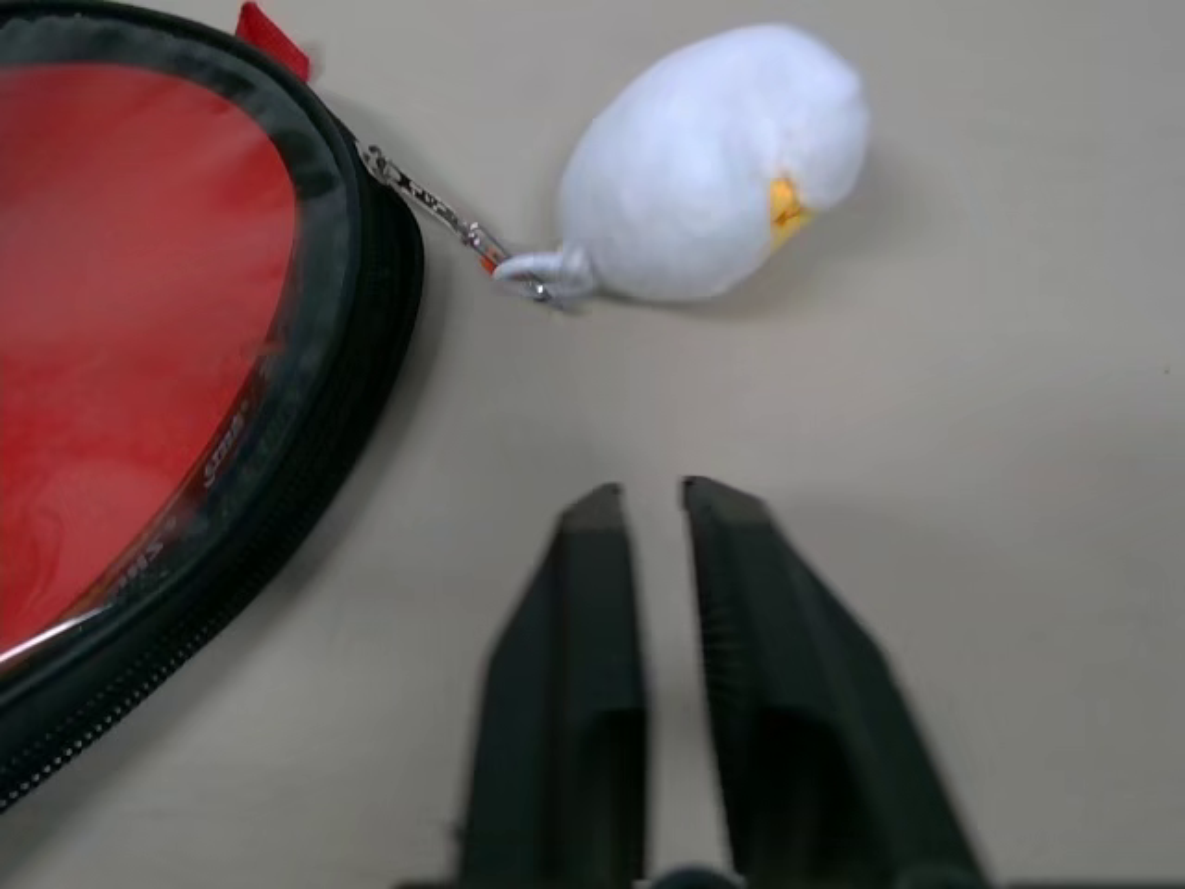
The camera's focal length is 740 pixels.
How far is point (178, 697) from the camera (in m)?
0.136
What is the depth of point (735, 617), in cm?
7.0
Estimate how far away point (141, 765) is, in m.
0.132
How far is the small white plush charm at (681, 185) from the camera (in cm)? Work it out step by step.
Real span ≈ 7.3 cm
Edge pixels: (552, 292), (840, 56)
Span in the image = √((840 - 552)² + (292 - 56)²) = 372 px
Depth = focal length × real span / span in the image = 740 × 7.3 / 372 = 14.5 cm
